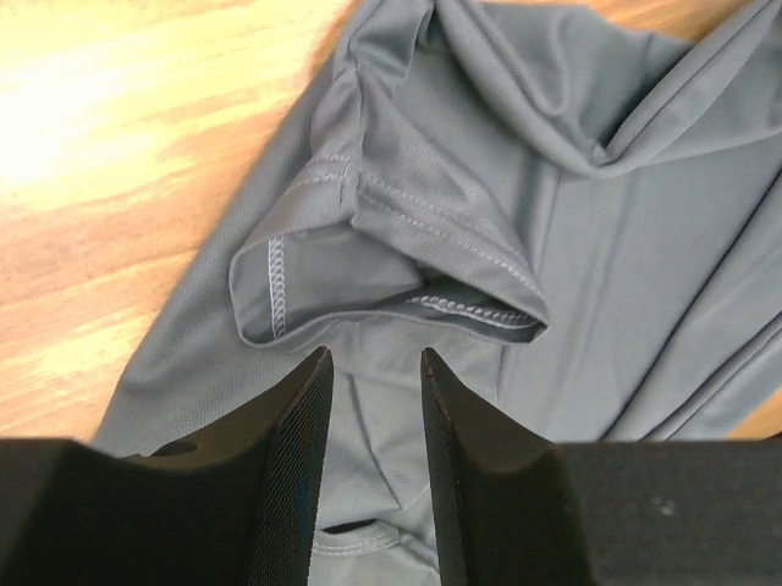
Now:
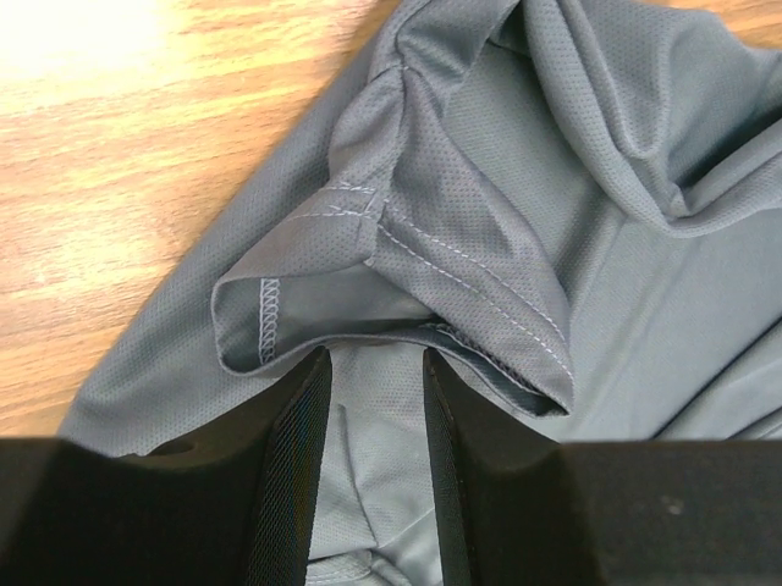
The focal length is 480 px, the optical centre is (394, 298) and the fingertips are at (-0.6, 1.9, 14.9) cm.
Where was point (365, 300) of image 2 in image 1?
[357, 265]
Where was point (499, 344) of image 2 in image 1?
[472, 274]
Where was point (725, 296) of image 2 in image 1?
[668, 240]
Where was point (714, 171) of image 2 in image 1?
[623, 126]
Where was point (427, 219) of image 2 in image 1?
[394, 178]
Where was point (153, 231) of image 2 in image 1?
[178, 226]
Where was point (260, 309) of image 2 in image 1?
[270, 283]
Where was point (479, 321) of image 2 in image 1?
[453, 258]
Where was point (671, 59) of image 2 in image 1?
[561, 39]
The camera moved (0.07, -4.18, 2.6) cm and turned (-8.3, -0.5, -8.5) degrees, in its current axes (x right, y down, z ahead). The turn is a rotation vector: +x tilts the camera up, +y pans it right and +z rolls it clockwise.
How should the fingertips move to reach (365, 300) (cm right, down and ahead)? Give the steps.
Match in image 1: (357, 265)
Lens distortion: small
Without the rotation = (357, 265) rotated by (8.3, 0.5, 8.5) degrees = (371, 189)
Parallax in y = 189 - 300 = -111 px
Pixels from centre = 189 - 298 = -109 px
Depth = (focal length * move down - pixels from centre * move ahead) / parallax = (480 * (-4.18) - (-109) * 2.6) / (-111) = (-2006.4 - (-283.4)) / (-111) = -1723 / (-111) = 15.5 cm
Right of the camera = (x - centre x) * depth / focal length = (365 - 394) * 15.5 / 480 = -0.9 cm
Down from the camera = (y - centre y) * depth / focal length = (300 - 298) * 15.5 / 480 = 0.1 cm
Offset = (right, down, depth) - fingertips = (-0.9, 0.1, 15.5) - (-0.6, 1.9, 14.9) = (-0.3, -1.8, 0.6) cm
Would the fingertips close on that exact spot? no
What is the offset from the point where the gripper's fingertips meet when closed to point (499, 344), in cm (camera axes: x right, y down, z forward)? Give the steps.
Match in image 1: (472, 274)
Lens distortion: small
Without the rotation = (472, 274) rotated by (8.3, 0.5, 8.5) degrees = (486, 216)
Parallax in y = 216 - 344 = -128 px
Pixels from centre = 216 - 298 = -82 px
Depth = (focal length * move down - pixels from centre * move ahead) / parallax = (480 * (-4.18) - (-82) * 2.6) / (-128) = (-2006.4 - (-213.2)) / (-128) = -1793.2 / (-128) = 14.0 cm
Right of the camera = (x - centre x) * depth / focal length = (499 - 394) * 14.0 / 480 = 3.1 cm
Down from the camera = (y - centre y) * depth / focal length = (344 - 298) * 14.0 / 480 = 1.3 cm
Offset = (right, down, depth) - fingertips = (3.1, 1.3, 14.0) - (-0.6, 1.9, 14.9) = (3.7, -0.6, -0.9) cm
Would the fingertips close on that exact spot? maybe
